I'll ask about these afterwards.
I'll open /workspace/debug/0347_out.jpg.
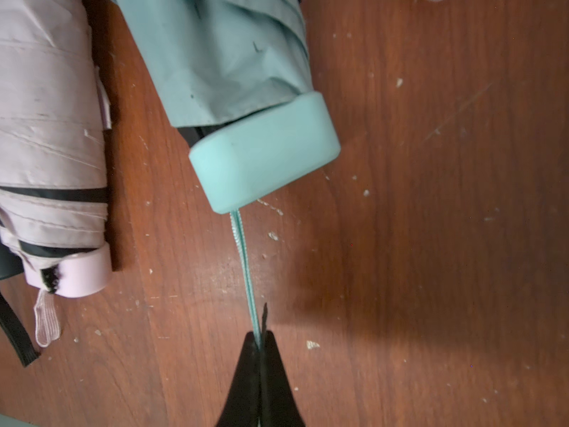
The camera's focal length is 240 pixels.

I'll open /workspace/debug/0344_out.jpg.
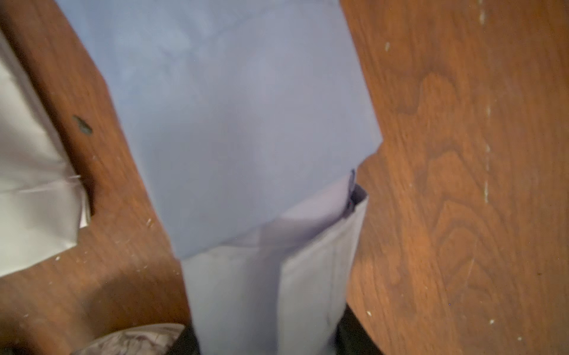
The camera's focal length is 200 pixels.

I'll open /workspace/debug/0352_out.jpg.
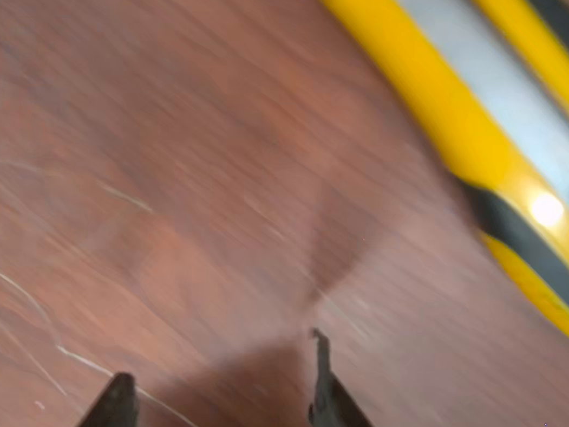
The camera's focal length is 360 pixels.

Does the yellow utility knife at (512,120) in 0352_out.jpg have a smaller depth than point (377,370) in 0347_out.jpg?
Yep
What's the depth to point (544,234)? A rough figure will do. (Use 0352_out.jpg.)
0.09 m
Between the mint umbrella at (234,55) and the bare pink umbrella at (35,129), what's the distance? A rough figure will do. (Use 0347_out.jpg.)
0.10 m
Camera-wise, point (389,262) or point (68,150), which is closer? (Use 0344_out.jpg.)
Point (68,150)
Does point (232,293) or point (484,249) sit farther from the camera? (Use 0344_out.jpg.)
Point (484,249)
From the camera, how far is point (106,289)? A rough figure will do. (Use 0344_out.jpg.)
0.10 m
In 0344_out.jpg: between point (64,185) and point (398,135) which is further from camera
Point (398,135)
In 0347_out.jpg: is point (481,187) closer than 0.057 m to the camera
Nope
